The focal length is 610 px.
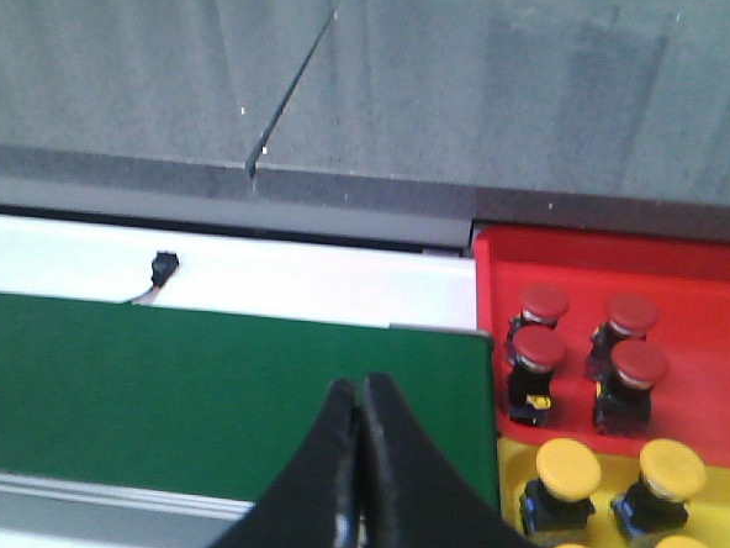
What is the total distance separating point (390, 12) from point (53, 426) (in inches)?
29.58

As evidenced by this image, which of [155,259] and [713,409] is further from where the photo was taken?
[155,259]

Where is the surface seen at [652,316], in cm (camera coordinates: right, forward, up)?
(21.6, 46.4, -3.2)

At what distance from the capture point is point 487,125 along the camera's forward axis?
654 mm

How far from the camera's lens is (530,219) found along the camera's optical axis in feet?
1.909

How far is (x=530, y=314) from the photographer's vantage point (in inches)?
18.60

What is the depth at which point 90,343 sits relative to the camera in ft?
1.468

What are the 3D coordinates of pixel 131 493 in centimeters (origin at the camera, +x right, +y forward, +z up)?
(-13.9, 36.4, -13.0)

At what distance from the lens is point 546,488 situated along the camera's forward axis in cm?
37.1

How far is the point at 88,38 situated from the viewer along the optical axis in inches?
31.97

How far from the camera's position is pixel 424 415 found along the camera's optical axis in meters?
0.405

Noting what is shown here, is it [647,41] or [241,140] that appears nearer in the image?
[241,140]

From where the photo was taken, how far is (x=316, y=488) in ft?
0.251

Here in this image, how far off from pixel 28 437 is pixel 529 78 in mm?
647

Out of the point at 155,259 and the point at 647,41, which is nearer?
the point at 155,259

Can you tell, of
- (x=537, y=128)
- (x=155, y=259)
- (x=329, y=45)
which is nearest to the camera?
(x=155, y=259)

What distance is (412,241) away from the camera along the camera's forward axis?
64.0 cm

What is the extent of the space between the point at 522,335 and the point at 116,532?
31.4 cm

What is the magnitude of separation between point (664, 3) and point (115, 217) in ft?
2.918

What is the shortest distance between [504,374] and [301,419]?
0.627ft

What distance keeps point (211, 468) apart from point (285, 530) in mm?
331

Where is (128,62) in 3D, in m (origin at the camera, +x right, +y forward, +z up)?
(-0.296, 0.757, 0.266)

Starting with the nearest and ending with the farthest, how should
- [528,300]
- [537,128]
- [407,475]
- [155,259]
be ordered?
1. [407,475]
2. [528,300]
3. [155,259]
4. [537,128]
